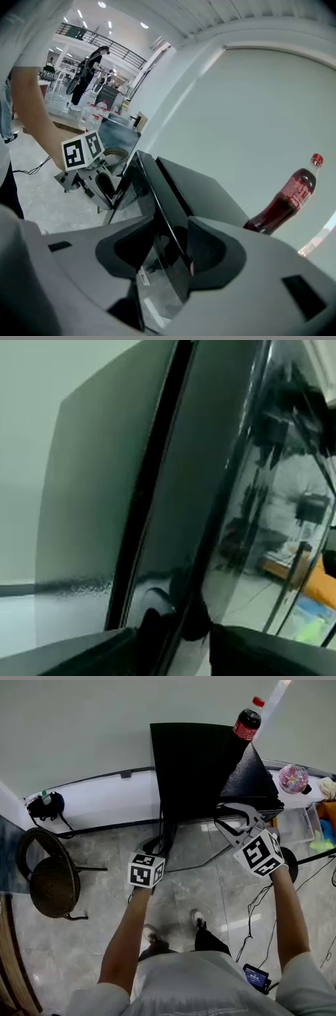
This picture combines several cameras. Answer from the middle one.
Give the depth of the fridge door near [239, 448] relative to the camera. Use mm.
72mm.
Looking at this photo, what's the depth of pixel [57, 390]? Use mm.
532mm.
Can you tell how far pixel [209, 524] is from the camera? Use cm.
7.6cm.
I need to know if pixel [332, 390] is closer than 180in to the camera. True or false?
True.
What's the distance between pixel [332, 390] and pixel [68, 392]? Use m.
2.757m.
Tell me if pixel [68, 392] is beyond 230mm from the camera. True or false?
True.
